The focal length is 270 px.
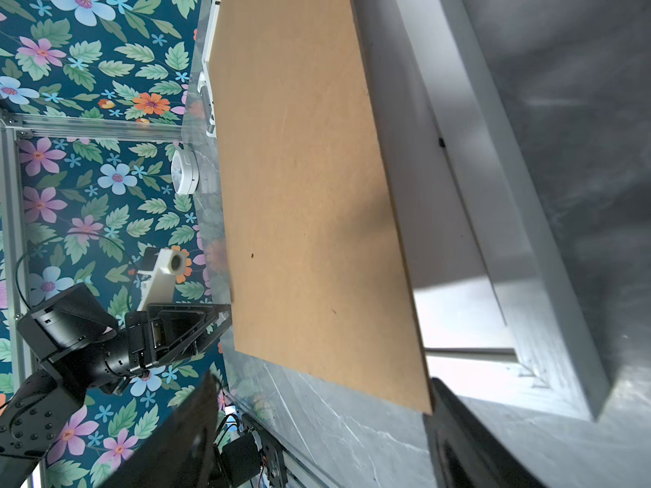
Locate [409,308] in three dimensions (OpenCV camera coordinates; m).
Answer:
(0.029, 0.021, 0.095)

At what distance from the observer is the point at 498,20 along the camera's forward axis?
0.400ft

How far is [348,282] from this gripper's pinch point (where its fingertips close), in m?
0.045

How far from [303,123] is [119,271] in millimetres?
796

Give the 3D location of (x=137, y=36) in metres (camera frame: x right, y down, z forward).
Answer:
(-0.393, -0.406, 0.545)

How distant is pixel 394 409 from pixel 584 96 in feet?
0.687

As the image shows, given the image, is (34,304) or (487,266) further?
(34,304)

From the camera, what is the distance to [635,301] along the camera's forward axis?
102 mm

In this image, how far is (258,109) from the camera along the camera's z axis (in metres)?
0.214

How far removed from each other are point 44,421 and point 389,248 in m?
0.416

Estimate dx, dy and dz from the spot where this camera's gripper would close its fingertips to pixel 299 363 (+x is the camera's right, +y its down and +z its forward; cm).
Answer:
(-1.1, 1.5, 5.9)

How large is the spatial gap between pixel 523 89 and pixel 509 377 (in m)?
0.119

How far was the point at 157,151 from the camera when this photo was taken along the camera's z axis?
2.738 ft

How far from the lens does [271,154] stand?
0.196 meters

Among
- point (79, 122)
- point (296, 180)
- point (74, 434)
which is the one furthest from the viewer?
point (79, 122)

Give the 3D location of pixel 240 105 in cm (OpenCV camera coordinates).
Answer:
(-8.1, -12.5, 25.5)

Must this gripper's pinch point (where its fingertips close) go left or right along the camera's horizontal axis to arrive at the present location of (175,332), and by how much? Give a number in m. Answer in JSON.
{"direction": "left", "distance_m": 0.168}

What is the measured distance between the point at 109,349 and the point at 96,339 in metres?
0.020

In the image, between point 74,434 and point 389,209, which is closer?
point 389,209

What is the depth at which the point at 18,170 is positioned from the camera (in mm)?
639

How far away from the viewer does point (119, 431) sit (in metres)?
0.659

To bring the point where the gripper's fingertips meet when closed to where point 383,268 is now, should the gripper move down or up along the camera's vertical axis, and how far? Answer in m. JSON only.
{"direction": "up", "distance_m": 0.039}

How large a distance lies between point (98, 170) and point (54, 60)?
0.879 feet

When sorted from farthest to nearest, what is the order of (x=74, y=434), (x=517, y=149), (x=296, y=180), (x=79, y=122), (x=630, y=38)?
(x=79, y=122)
(x=74, y=434)
(x=296, y=180)
(x=517, y=149)
(x=630, y=38)

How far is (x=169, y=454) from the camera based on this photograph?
0.216 feet

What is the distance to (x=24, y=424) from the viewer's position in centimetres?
28.2

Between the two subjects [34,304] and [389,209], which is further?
[34,304]
